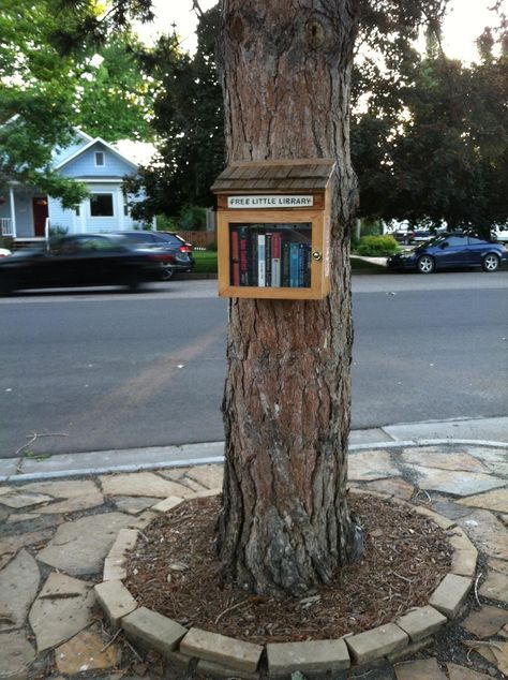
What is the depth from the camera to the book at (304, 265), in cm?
249.8
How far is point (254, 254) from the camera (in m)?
2.537
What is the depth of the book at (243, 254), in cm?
254.9
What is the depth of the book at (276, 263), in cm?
251.8
